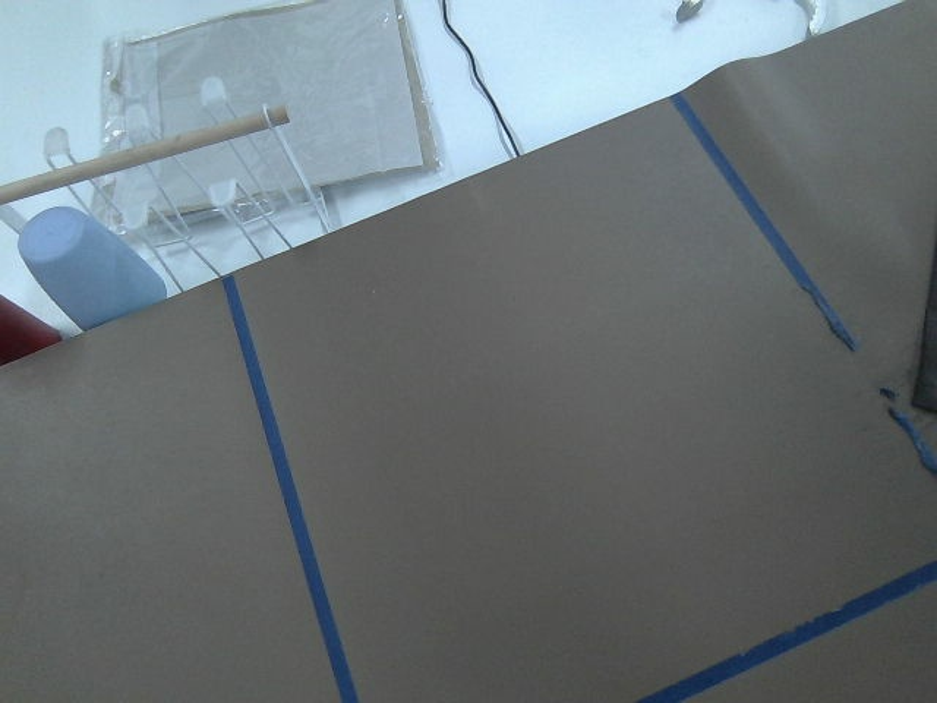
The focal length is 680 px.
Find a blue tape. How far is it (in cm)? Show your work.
Position in the image: (684, 109)
Opposite edges: (674, 95), (854, 350)
Apparent size = √((854 - 674)² + (350 - 95)²) = 312 px
Real size ≈ 25.5 cm
Distance = focal length · real size / apparent size = 680 · 25.5 / 312 = 55.6 cm
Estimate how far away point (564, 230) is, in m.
0.540
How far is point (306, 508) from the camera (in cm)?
47.7
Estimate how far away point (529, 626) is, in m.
0.434
